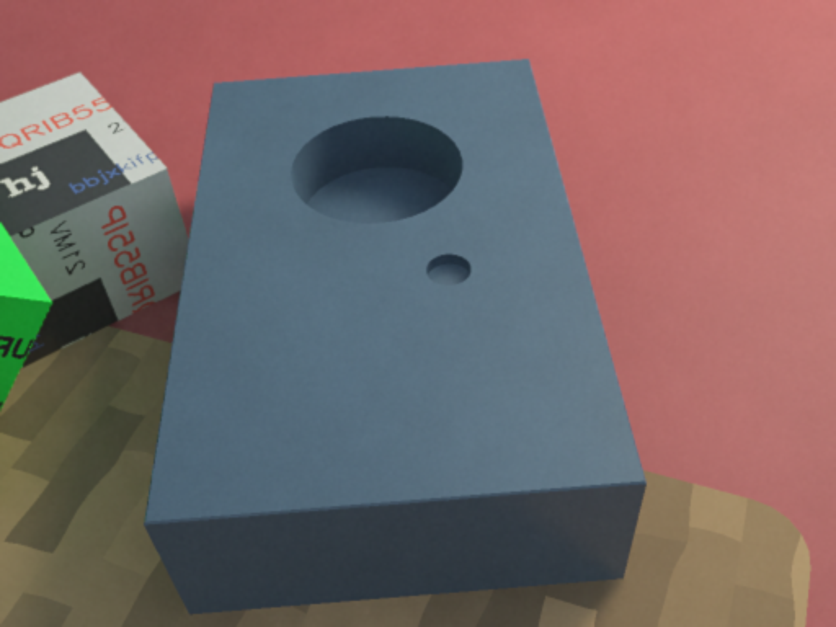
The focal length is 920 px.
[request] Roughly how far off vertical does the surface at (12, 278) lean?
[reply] around 48 degrees
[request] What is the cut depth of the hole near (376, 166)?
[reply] around 2.1 cm
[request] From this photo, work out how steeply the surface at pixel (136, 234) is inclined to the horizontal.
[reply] around 90 degrees
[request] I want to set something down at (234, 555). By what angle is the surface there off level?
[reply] around 90 degrees
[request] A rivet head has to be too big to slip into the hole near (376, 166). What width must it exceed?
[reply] around 5.5 cm
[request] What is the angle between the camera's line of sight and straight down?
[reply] around 43 degrees
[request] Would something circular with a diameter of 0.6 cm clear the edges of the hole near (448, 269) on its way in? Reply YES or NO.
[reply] YES
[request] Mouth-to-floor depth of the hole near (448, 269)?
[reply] around 0.4 cm
